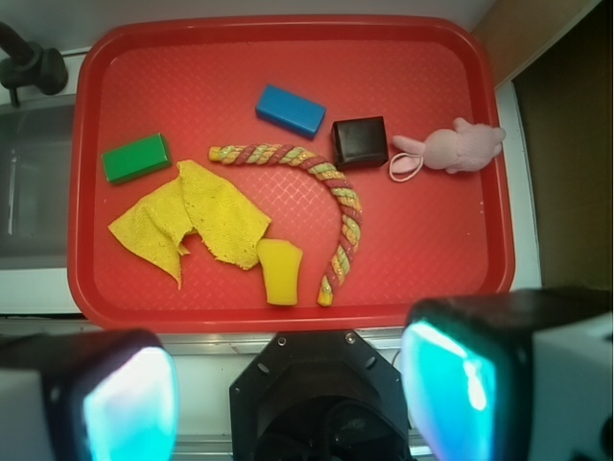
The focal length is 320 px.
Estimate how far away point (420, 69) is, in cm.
31.6
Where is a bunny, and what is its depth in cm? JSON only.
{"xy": [457, 149], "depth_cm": 28.1}
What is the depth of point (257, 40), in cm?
31.4
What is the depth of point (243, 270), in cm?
29.3
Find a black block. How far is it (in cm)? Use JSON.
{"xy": [360, 141], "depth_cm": 28.6}
